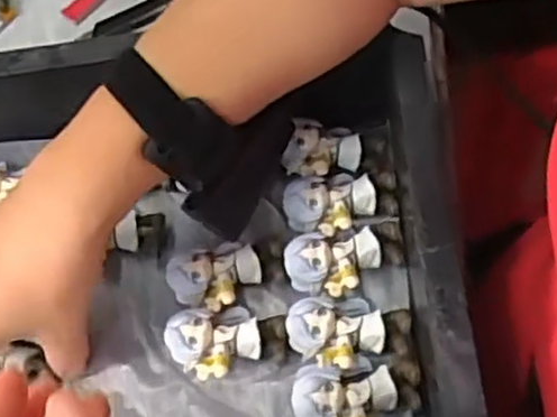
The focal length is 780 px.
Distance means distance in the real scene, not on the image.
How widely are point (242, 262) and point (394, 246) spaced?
8.4 cm

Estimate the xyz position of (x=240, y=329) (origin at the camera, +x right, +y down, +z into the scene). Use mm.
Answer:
(-20, 63, 408)

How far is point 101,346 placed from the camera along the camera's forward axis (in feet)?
1.430

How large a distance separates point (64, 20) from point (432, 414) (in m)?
0.366

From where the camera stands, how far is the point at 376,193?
438mm

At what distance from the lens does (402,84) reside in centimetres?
37.9

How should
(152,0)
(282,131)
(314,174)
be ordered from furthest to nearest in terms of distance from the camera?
(152,0), (314,174), (282,131)

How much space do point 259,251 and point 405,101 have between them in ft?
0.397

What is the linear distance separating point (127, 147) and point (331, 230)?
0.430ft

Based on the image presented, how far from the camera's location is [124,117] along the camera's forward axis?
0.349m

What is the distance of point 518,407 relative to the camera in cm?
40.7

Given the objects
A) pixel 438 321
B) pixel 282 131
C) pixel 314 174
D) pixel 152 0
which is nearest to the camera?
pixel 438 321

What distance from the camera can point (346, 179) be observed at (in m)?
0.450

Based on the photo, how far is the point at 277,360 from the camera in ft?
1.352

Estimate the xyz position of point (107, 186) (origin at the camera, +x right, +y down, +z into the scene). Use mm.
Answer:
(-74, -10, 343)

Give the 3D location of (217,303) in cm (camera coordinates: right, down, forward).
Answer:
(-3.3, 5.1, 42.1)

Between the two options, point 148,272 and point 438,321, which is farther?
point 148,272

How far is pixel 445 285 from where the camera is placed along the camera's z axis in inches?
12.94

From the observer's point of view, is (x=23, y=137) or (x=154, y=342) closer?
(x=154, y=342)

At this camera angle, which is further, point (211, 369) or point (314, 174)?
point (314, 174)

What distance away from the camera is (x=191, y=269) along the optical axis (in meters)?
0.423

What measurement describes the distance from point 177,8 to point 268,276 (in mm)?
158
